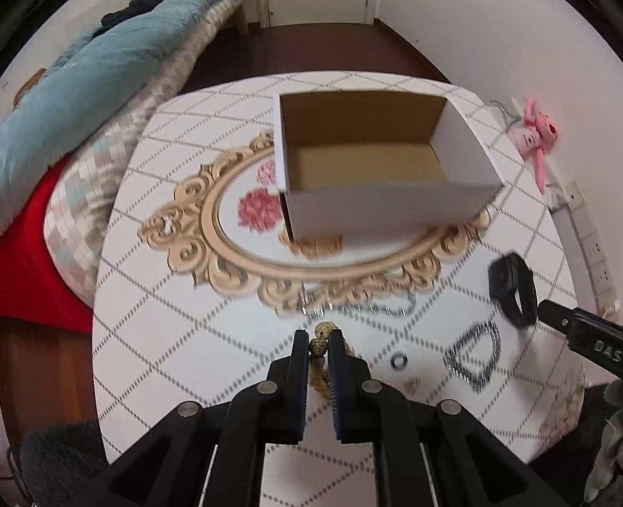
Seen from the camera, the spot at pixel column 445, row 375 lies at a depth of 17.0 centimetres.
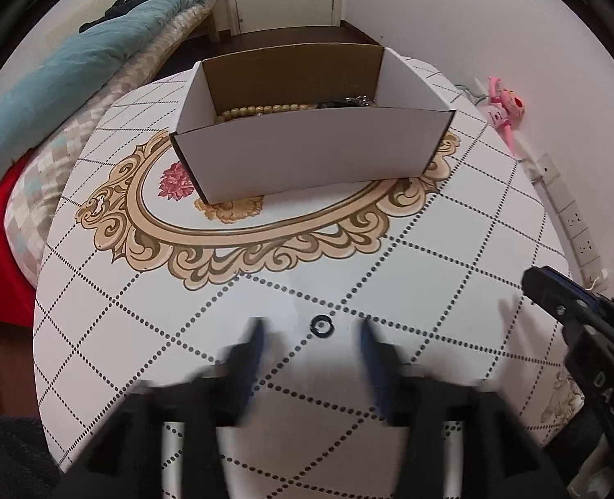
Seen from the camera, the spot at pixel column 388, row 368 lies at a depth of 8.2 centimetres.
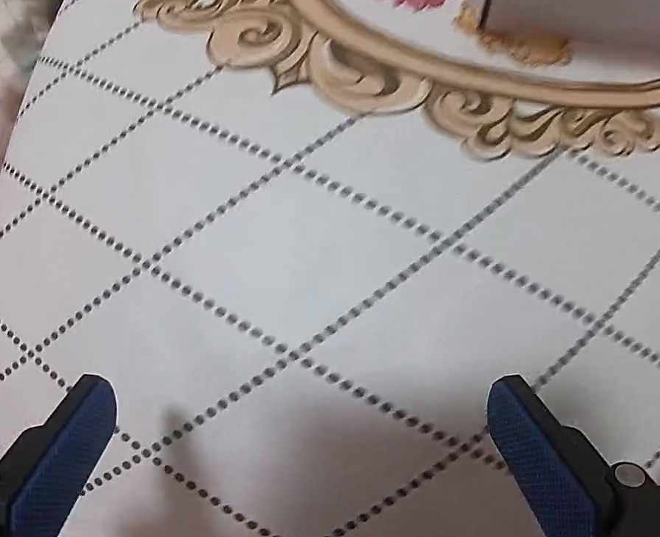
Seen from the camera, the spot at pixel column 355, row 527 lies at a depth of 12.8 centimetres.
